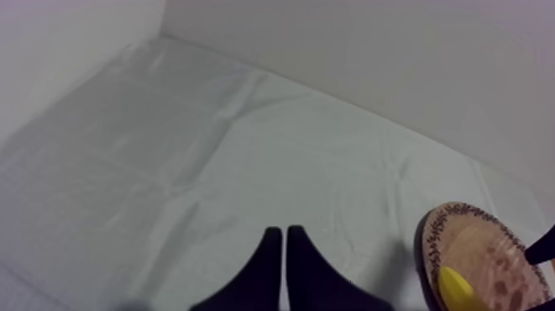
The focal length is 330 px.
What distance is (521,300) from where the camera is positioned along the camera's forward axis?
1.062 feet

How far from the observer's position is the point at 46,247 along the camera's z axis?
25.0 centimetres

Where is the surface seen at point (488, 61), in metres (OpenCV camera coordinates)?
(0.455, -0.203, 0.573)

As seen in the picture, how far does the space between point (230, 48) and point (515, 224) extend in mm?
707

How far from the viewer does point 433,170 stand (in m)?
0.571

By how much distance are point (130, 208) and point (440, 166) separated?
555 millimetres

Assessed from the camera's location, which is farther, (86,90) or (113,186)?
(86,90)

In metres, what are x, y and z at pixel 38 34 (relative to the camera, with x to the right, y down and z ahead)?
(-0.329, -0.167, 0.334)

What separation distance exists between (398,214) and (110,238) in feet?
1.216

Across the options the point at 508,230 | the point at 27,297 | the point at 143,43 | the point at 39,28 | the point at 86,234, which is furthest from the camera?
the point at 143,43

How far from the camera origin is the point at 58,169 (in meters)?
0.327

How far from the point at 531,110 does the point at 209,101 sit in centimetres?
72.6

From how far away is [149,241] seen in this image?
298 millimetres

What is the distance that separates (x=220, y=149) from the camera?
43.9 cm

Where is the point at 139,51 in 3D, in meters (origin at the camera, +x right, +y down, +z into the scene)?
(-0.275, -0.208, 0.585)

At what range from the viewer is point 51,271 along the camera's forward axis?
23.4cm

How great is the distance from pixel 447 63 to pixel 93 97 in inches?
26.49

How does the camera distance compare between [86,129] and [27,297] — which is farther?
[86,129]

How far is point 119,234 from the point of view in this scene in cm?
29.3

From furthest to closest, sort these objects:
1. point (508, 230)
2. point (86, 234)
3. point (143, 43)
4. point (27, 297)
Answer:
point (143, 43) > point (508, 230) > point (86, 234) > point (27, 297)

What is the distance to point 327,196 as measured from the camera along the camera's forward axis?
1.398ft

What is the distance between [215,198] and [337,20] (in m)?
0.439

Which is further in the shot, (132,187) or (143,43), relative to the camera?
(143,43)
